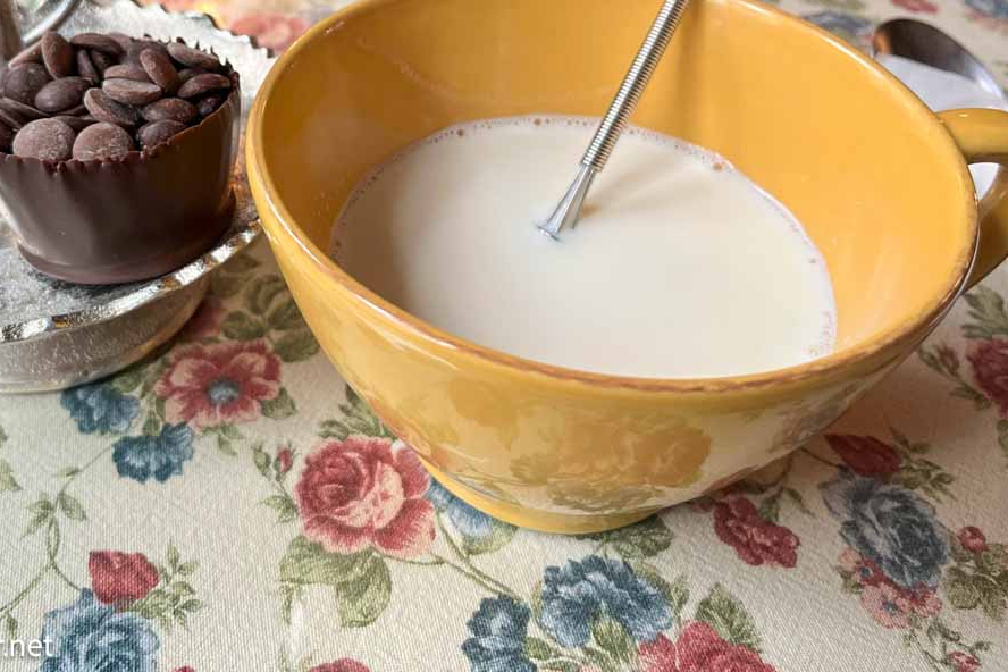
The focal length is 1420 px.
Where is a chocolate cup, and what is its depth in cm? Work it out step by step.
Position in the image: (118, 204)
Opposite edges: (7, 220), (231, 185)
Size in the image = sqrt((231 - 7)^2 + (220 - 185)^2) = 227 px
Actual size: about 5.2 cm
Depth = focal length * actual size / size in the image = 1420 * 5.2 / 227 = 32.5 cm
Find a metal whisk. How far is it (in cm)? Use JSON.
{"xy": [658, 35], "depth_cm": 33.5}
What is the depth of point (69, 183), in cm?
31.8
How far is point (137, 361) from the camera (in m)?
0.349
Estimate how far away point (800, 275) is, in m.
0.332
